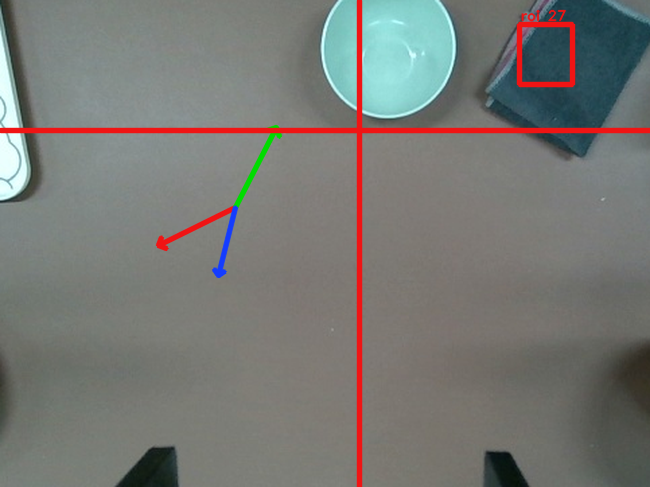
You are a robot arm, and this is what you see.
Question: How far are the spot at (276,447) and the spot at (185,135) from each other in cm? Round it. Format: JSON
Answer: {"estimate_cm": 35}

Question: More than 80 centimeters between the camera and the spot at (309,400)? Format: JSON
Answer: {"estimate": false}

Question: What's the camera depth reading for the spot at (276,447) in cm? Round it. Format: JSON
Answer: {"estimate_cm": 58}

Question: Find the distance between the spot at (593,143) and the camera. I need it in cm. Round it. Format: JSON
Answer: {"estimate_cm": 50}

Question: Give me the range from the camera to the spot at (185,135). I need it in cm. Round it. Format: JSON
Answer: {"estimate_cm": 55}

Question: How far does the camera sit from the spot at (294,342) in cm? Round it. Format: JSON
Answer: {"estimate_cm": 56}

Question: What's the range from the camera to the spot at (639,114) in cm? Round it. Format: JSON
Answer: {"estimate_cm": 50}

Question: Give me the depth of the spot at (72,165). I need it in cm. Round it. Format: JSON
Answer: {"estimate_cm": 56}

